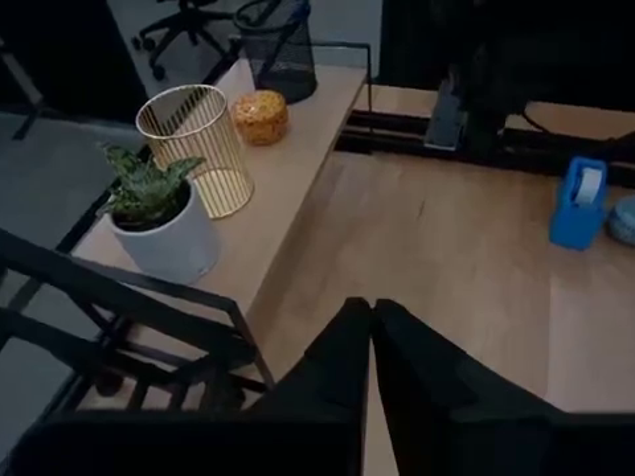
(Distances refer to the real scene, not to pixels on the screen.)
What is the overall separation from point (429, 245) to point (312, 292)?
0.540ft

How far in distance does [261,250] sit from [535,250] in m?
0.356

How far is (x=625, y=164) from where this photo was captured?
59.6 centimetres

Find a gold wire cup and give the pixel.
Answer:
(200, 146)

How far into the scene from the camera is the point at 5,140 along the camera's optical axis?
2171mm

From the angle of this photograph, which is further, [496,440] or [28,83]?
[28,83]

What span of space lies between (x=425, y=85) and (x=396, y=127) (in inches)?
7.75

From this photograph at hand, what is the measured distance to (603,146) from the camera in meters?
0.585

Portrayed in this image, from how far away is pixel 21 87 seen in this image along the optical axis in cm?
218.9

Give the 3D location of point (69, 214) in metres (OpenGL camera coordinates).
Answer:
(-1.007, 0.094, -1.754)

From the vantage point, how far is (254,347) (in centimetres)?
35.8

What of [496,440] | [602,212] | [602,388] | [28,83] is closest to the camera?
[496,440]

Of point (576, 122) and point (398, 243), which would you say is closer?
point (398, 243)

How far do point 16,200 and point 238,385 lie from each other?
187.5 cm

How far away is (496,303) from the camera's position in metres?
0.493

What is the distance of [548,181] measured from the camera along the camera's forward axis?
0.607m

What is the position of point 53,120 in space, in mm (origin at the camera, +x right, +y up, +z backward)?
(-1370, 608, -2245)

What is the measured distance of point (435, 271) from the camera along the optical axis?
0.530 meters

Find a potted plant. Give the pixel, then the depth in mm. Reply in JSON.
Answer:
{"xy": [154, 210], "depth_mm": 330}
